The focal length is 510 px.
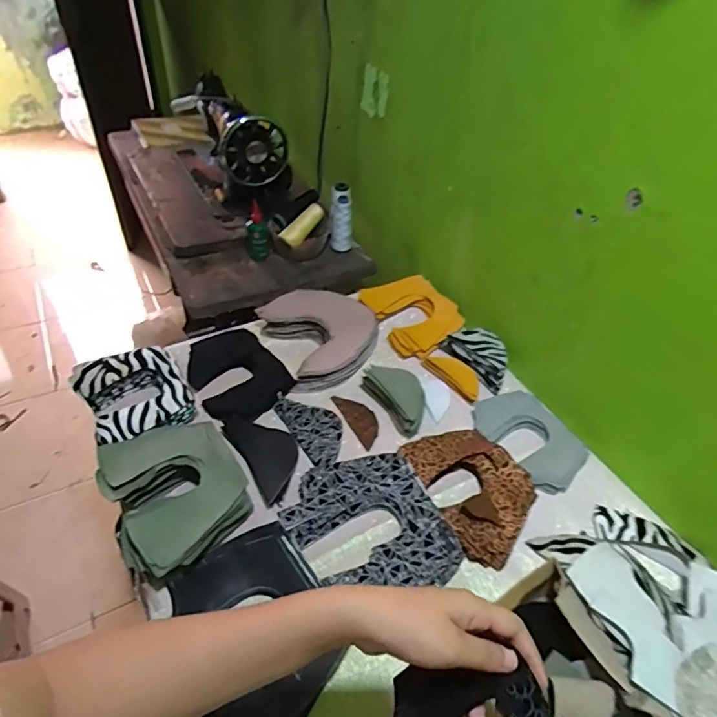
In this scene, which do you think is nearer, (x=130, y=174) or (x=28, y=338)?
(x=130, y=174)

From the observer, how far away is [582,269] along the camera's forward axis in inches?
25.81

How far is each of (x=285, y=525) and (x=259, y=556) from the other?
0.144 ft

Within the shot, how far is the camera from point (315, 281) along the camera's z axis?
1.007m

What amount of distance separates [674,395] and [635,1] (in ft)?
1.377

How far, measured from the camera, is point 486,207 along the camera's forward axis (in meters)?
0.777

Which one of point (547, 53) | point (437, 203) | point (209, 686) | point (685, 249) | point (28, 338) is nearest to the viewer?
point (209, 686)

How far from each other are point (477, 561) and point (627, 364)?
30.8cm

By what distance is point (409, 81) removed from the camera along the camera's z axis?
2.879ft

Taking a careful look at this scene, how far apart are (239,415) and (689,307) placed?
57.4 cm

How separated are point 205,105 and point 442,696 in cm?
118.7

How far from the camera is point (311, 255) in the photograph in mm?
1036

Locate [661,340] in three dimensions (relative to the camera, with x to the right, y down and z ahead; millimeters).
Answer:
(354, -21, 595)

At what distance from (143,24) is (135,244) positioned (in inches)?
32.89

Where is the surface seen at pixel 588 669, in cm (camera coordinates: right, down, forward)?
(21.6, 29.3, 48.0)

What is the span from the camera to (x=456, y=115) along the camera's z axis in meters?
0.795

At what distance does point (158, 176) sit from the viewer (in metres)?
1.223

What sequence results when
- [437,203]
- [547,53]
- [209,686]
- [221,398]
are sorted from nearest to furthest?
[209,686] < [547,53] < [221,398] < [437,203]

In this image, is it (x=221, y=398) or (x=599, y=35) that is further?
(x=221, y=398)

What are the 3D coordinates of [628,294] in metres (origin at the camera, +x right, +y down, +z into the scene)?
(0.325, -0.077, 0.614)

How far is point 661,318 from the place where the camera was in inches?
23.14

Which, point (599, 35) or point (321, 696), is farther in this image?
point (599, 35)

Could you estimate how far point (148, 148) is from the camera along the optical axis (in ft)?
4.228
